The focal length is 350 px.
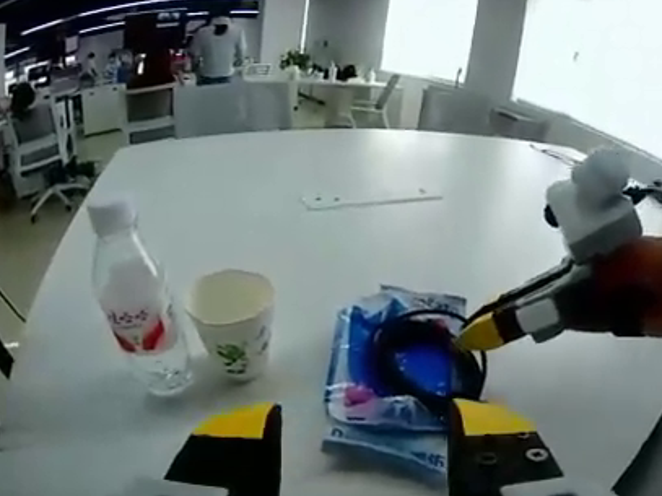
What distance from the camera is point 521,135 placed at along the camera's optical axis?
2.239m

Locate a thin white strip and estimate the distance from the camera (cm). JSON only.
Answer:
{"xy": [371, 199], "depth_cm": 64.4}

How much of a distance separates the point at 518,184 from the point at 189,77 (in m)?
3.045

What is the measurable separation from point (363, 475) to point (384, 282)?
9.83 inches

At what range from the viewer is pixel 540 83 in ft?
7.676

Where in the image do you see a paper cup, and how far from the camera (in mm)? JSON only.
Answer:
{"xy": [231, 324], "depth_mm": 238}

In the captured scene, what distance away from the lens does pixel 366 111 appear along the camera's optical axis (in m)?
3.167

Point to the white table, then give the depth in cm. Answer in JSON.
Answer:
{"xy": [322, 179], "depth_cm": 72.2}

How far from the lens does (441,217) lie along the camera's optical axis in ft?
1.976

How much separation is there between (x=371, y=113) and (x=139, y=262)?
324.4 centimetres

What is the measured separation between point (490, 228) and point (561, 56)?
2.694m

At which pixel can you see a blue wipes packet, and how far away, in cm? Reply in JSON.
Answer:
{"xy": [371, 405], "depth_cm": 23.5}

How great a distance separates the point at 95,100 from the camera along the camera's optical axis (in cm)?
415.9

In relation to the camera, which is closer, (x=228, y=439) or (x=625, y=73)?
(x=228, y=439)

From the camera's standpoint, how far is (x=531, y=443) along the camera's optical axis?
73 mm

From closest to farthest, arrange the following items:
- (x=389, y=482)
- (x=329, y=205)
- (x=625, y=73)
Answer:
(x=389, y=482) → (x=329, y=205) → (x=625, y=73)

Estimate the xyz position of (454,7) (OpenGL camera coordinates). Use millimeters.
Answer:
(1328, 2783, -3037)

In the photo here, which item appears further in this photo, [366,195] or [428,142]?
[428,142]

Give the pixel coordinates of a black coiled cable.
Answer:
(407, 352)

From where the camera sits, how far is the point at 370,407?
235 mm

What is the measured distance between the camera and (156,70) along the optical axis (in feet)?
6.572

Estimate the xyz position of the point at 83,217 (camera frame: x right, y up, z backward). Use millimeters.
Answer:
(-474, 61, -529)

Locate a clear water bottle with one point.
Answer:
(135, 295)
